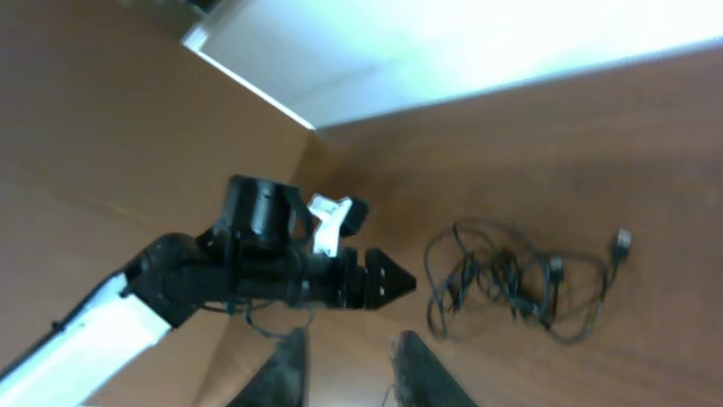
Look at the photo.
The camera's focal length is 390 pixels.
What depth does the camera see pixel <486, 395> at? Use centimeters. 46.1
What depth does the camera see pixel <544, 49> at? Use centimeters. 55.8
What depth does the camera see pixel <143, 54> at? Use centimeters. 86.1
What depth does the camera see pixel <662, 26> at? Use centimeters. 46.2
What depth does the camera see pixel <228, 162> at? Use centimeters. 98.5
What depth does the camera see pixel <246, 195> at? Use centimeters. 35.8
